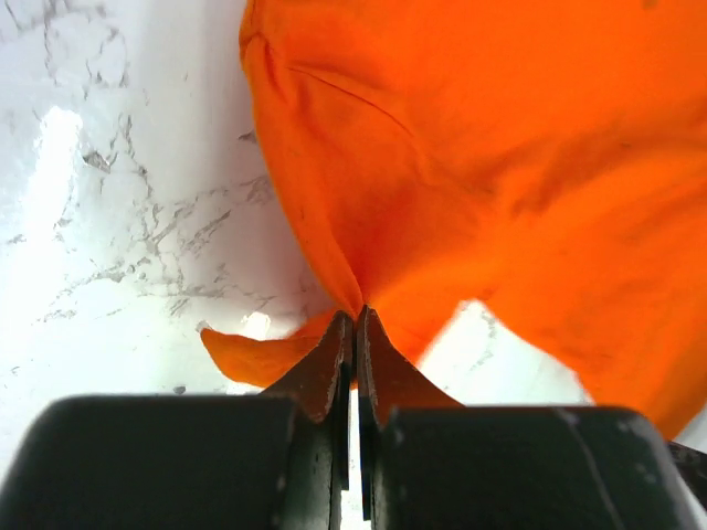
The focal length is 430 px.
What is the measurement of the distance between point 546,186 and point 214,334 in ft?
0.659

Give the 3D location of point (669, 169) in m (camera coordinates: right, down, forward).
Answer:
(0.201, -0.063, 0.278)

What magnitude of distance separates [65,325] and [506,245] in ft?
0.744

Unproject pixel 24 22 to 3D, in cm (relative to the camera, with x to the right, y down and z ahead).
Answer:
(-11.5, -8.4, 14.7)

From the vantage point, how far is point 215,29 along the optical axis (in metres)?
0.170

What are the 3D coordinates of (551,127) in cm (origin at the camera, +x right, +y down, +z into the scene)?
(11.1, -8.0, 24.7)

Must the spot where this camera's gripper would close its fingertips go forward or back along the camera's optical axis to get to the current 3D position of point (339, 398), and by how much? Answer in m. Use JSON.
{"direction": "back", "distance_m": 0.073}

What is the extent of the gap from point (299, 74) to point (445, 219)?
102mm

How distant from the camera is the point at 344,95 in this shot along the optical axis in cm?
19.7

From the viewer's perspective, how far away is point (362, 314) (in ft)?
0.446

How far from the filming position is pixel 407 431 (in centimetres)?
3.3

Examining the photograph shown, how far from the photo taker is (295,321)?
0.731 ft

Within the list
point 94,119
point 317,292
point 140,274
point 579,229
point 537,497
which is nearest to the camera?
point 537,497

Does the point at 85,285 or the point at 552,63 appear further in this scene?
the point at 552,63

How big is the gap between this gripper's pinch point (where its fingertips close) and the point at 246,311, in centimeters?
8.1

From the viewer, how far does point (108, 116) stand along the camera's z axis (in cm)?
16.4

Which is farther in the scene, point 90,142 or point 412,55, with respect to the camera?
point 412,55

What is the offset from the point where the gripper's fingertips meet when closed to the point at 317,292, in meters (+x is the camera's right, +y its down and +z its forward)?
(-0.020, -0.005, 0.074)

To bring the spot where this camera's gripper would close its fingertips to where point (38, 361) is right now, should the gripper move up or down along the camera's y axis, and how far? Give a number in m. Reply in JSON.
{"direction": "down", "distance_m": 0.021}

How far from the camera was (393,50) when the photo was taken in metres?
0.199

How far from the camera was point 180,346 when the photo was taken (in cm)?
20.2

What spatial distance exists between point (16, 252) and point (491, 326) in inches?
9.87

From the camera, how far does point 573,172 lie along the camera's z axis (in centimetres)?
25.7

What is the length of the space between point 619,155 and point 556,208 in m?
0.053

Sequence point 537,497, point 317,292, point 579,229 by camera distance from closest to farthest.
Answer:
point 537,497, point 317,292, point 579,229

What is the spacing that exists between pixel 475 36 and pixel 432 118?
0.044 m
